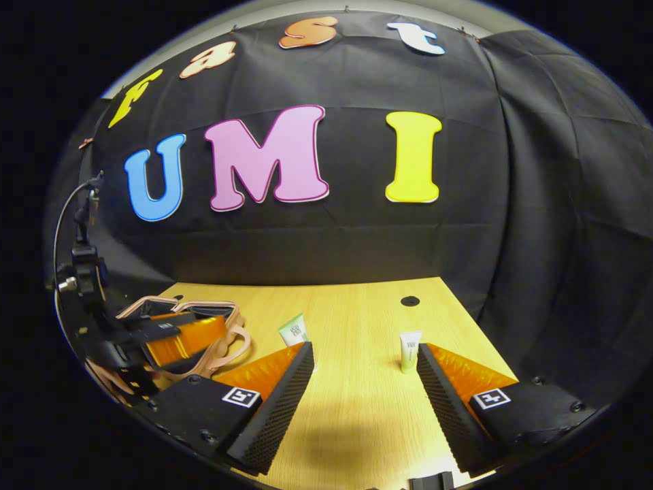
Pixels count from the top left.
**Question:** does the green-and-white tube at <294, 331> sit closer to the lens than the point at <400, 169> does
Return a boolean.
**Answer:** True

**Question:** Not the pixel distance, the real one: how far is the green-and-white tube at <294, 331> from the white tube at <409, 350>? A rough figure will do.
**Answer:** 19 centimetres.

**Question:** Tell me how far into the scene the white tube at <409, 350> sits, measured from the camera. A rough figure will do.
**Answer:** 30 centimetres.

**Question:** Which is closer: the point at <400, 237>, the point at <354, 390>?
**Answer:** The point at <354, 390>.

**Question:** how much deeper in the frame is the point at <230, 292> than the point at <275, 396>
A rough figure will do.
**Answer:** 64 centimetres.

